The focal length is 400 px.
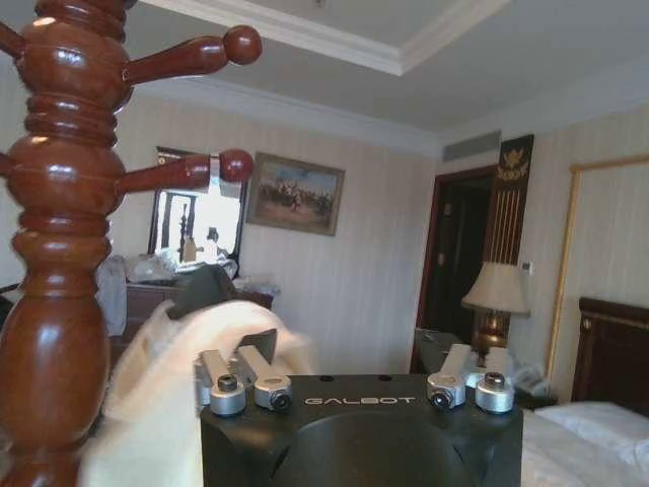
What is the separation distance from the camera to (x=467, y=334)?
12.399 feet

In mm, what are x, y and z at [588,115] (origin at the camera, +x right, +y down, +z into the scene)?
(1625, -827, 2459)

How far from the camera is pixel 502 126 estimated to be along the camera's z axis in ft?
10.32

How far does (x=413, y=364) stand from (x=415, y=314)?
49.5 centimetres

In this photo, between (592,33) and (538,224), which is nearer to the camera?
(592,33)

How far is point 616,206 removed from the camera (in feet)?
7.34

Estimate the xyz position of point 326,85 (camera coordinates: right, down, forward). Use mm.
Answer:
(-5, -1247, 3056)

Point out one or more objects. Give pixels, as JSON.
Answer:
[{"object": "hanger", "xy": [235, 165]}]

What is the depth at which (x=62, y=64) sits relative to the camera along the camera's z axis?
31.2 centimetres

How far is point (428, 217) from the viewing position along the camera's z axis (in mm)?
3992

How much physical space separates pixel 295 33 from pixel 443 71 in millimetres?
974

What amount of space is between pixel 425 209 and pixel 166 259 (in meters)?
2.44

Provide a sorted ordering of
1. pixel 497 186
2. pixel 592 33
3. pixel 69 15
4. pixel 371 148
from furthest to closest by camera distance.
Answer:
pixel 371 148
pixel 497 186
pixel 592 33
pixel 69 15

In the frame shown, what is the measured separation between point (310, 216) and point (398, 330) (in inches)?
55.97

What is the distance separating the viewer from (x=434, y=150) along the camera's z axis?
13.022ft

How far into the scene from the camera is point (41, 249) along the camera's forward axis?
1.039ft

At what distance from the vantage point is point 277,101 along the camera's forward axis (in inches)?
134.77

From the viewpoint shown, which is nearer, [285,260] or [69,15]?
[69,15]
